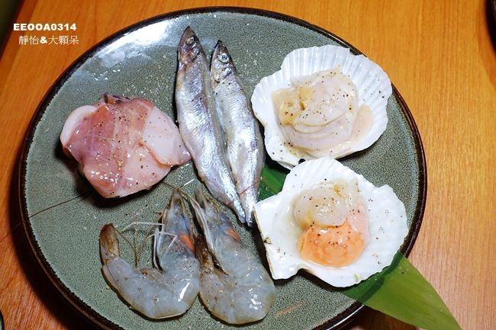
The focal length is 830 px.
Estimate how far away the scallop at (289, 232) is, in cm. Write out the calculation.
Edges: (255, 220), (407, 220)
Real size ~ 9.5 cm
Size in the image = 407 - 255 = 152 px
Distance = focal length * real size / size in the image = 830 * 9.5 / 152 = 51.9 cm
